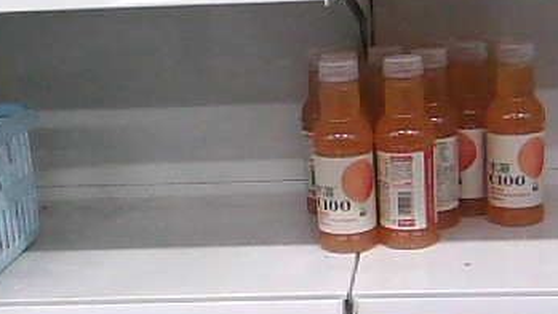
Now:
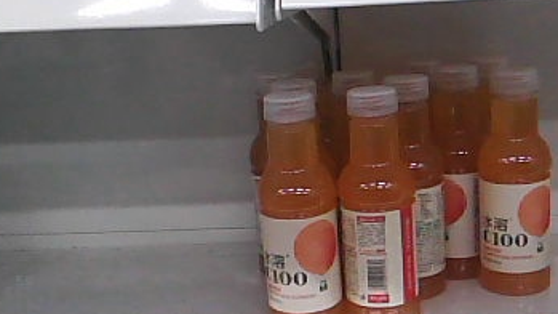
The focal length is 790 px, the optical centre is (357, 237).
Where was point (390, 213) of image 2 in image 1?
[416, 154]
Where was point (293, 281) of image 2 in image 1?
[339, 207]
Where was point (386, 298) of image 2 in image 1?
[412, 222]
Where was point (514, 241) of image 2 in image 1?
[514, 181]
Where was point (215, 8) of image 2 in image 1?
out of view
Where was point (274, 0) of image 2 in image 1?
out of view
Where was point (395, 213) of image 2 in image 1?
[420, 154]
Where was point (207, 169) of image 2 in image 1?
[262, 130]
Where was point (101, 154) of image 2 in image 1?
[175, 118]
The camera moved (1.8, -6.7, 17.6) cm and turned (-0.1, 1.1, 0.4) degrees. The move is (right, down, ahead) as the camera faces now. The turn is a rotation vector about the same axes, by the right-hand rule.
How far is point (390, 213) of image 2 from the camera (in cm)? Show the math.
Match in image 1: (416, 154)
Lens distortion: small
Corrected for the turn = (416, 154) rotated by (0.1, -1.1, -0.4) degrees = (400, 152)
Parallax in y = 152 − 213 = -61 px
Pixels from centre = 152 − 237 = -85 px
Depth = (focal length × move down − pixels from centre × move ahead) / parallax = (790 × (-6.7) − (-85) × 17.6) / (-61) = (-5293 − (-1496)) / (-61) = -3797 / (-61) = 62.2 cm
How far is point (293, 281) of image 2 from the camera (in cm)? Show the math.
Match in image 1: (339, 207)
Lens distortion: small
Corrected for the turn = (339, 207) rotated by (0.1, -1.1, -0.4) degrees = (324, 206)
Parallax in y = 206 − 281 = -75 px
Pixels from centre = 206 − 237 = -31 px
Depth = (focal length × move down − pixels from centre × move ahead) / parallax = (790 × (-6.7) − (-31) × 17.6) / (-75) = (-5293 − (-545.6)) / (-75) = -4747.4 / (-75) = 63.3 cm
